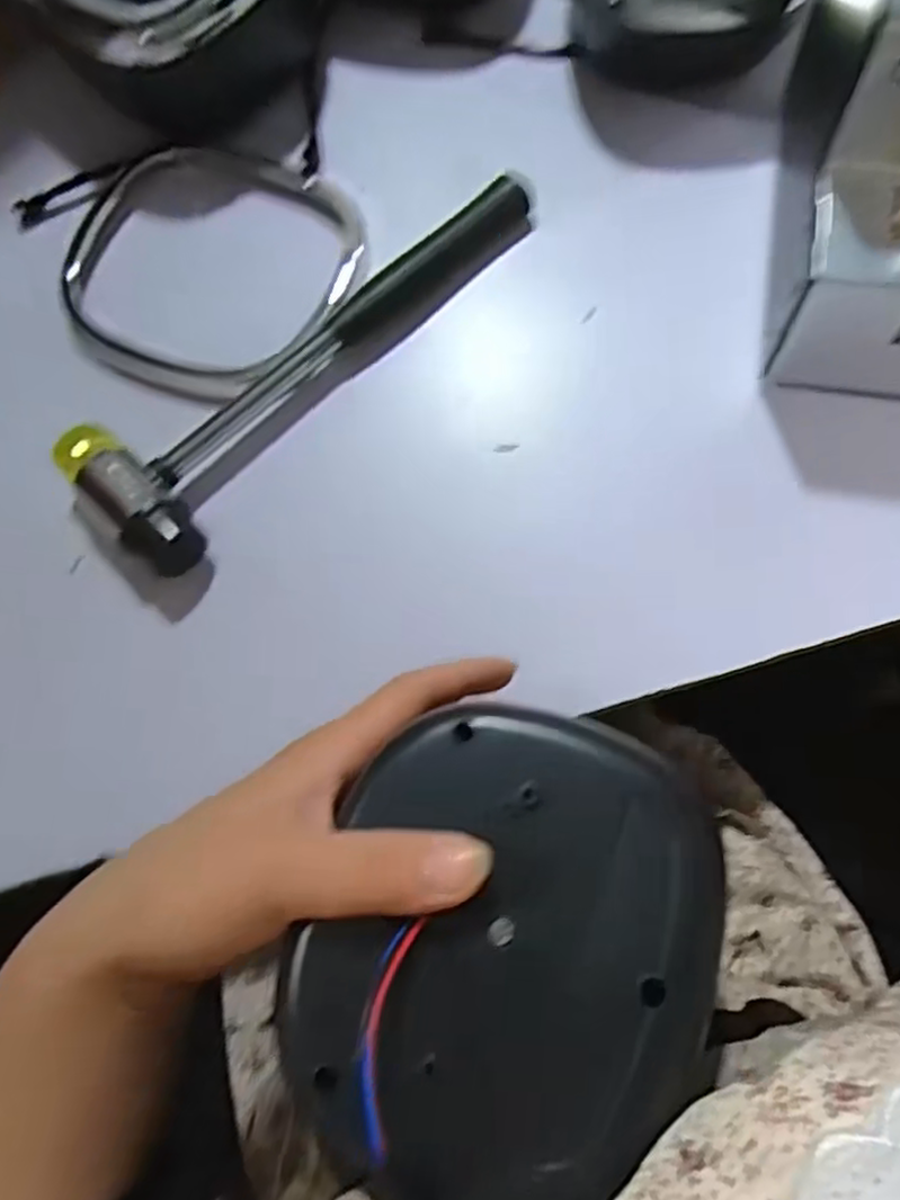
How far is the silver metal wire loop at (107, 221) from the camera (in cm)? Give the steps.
Opposite edges: (18, 224), (365, 224)
Physical size ≈ 18.7 cm
Apparent size = 365 - 18 = 347 px
Focal length ≈ 750 px
Distance from the camera = focal length · physical size / apparent size = 750 · 18.7 / 347 = 40.4 cm
